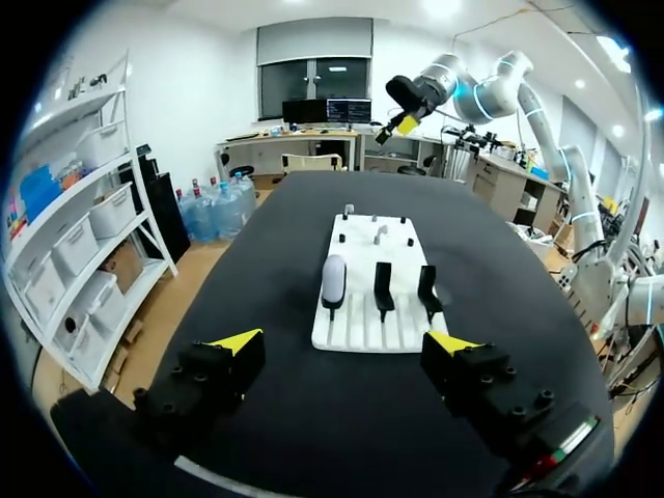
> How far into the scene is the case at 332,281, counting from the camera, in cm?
Roughly 23.7 cm from the viewpoint.
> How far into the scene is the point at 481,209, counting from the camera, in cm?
Roughly 54.2 cm from the viewpoint.
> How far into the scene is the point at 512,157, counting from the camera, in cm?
Roughly 195.2 cm from the viewpoint.
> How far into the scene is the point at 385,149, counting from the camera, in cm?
Roughly 261.2 cm from the viewpoint.
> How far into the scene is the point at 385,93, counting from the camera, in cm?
Roughly 222.4 cm from the viewpoint.
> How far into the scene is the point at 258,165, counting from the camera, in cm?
Roughly 279.6 cm from the viewpoint.
